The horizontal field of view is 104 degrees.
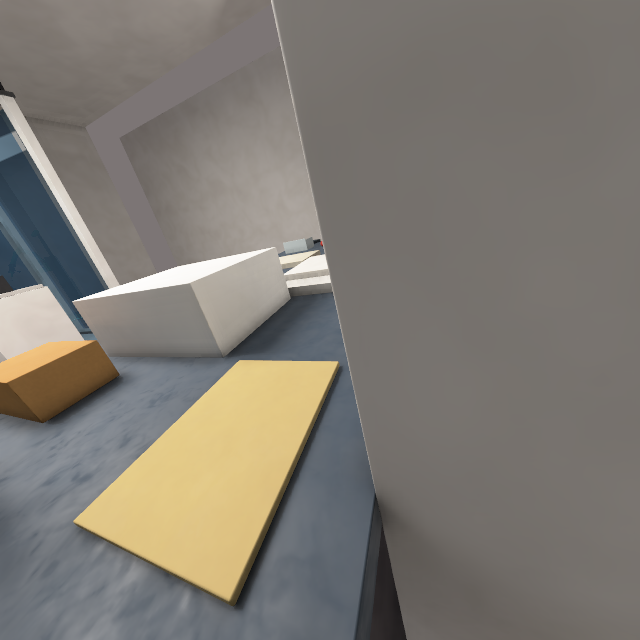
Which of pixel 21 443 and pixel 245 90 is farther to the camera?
pixel 245 90

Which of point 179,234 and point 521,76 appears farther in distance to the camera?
point 179,234

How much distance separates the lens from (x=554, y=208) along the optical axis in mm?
101

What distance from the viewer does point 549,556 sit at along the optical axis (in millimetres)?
191

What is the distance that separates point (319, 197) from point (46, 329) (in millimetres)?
3239

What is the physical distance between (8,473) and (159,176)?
20.497 feet

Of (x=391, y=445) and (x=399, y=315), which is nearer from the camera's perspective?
(x=399, y=315)

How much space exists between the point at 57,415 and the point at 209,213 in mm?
5364

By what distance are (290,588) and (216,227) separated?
574.7 cm

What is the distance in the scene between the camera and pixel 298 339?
0.562 meters

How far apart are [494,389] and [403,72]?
0.532 ft

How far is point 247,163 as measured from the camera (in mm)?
4307

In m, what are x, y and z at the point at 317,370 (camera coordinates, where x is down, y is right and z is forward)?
(0.086, -0.004, 0.418)

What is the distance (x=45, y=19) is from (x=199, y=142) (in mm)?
2163

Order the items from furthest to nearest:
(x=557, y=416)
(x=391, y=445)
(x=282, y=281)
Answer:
(x=282, y=281) > (x=391, y=445) > (x=557, y=416)

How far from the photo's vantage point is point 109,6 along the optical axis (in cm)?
235.3

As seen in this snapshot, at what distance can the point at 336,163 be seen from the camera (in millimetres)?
119

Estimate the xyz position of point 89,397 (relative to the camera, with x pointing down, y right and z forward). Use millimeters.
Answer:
(168, -499, 534)

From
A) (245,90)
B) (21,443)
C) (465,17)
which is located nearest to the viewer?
(465,17)

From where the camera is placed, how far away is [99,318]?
2.162ft

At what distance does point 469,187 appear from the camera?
4.21 inches

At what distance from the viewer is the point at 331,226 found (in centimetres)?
13.4

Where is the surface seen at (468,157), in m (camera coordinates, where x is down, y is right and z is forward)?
(-0.068, 0.062, 0.103)
